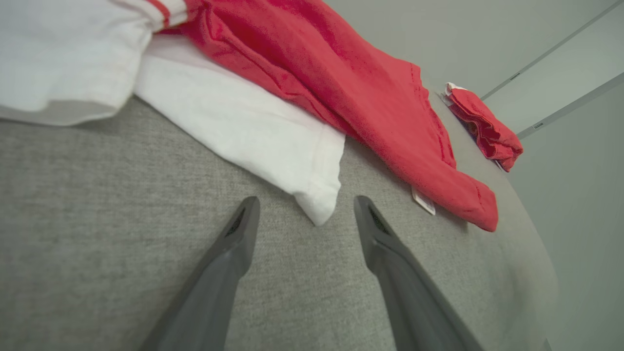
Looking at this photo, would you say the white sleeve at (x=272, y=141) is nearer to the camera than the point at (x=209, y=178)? no
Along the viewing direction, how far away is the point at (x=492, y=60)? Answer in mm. 799 millimetres
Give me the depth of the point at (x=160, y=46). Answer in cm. 11 centimetres
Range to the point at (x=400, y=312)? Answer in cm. 6 centimetres
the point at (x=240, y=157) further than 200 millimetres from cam no
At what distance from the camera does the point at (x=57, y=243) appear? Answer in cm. 6 centimetres
